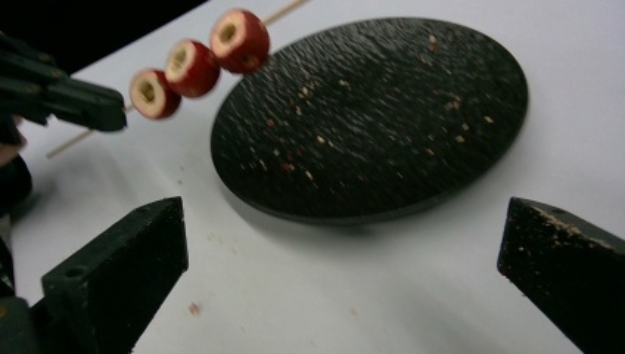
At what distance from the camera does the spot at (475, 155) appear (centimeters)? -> 16.9
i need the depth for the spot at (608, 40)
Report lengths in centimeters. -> 22.2
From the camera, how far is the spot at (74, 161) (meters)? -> 0.308
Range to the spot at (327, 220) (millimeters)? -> 162
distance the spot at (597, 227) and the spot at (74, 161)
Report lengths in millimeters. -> 379
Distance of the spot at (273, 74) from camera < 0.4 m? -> Yes
